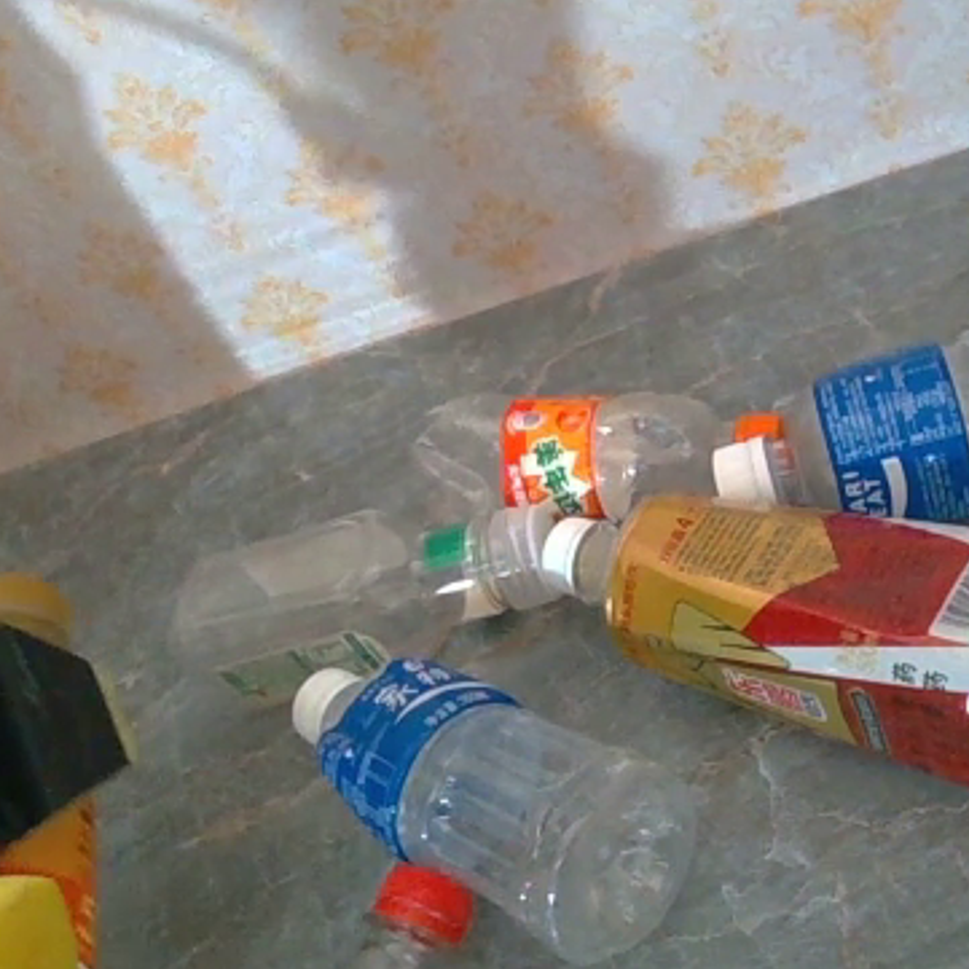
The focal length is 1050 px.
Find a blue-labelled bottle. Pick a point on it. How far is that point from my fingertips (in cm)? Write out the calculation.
Where the fingertips would meet: at (594, 925), depth ≈ 9.3 cm
Blue-labelled bottle: at (554, 822), depth ≈ 29.8 cm
Ahead = object depth - fingertip depth = 29.8 - 9.3 = 20.5 cm
Right of the fingertips ≈ -1.1 cm
Down from the fingertips ≈ 4.8 cm
Distance = sqrt(ahead^2 + right^2 + down^2) = sqrt(20.5^2 + (-1.1)^2 + 4.8^2) = 21.1 cm
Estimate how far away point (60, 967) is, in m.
0.09
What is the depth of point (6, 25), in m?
0.51
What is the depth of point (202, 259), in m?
0.60
